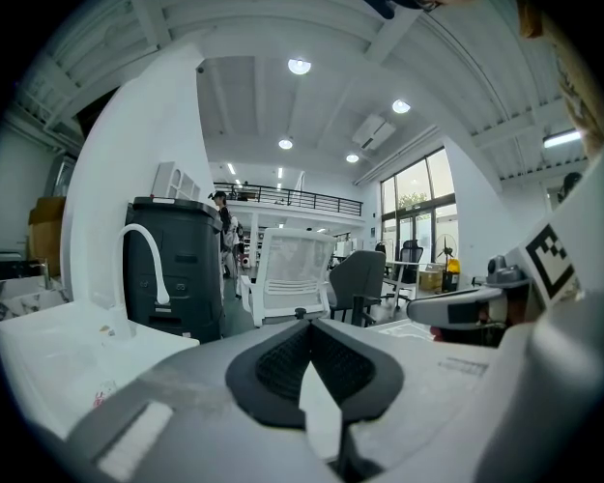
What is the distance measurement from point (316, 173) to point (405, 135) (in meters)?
3.617

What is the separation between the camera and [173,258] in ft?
2.106

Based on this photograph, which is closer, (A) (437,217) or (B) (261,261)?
(B) (261,261)

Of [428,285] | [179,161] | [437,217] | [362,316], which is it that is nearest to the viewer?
[362,316]

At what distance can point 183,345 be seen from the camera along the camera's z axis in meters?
0.290

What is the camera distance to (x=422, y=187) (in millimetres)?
3725

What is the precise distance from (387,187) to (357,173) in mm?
1469

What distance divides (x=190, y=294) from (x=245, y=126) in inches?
237.93

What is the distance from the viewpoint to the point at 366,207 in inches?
229.19

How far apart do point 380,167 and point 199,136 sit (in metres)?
5.711

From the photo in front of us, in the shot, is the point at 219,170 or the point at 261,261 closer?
the point at 261,261

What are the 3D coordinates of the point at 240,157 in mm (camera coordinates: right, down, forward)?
(-2398, -3251, 4979)

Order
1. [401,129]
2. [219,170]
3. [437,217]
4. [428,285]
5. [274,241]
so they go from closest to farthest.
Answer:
[274,241] → [428,285] → [437,217] → [401,129] → [219,170]

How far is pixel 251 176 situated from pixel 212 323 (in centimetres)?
613.1

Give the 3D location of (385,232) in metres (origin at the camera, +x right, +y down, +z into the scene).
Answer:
(3.264, -0.368, 5.266)

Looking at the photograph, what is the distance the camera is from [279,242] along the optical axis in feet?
2.393

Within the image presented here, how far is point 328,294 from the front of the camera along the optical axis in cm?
94.7

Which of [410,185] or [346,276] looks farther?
[410,185]

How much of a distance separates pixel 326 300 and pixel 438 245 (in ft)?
13.726

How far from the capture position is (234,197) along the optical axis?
5.516 m

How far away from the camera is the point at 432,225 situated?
3.322m

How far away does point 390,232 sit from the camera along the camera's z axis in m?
4.972

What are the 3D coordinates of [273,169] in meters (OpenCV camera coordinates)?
(-1.178, -3.031, 5.719)
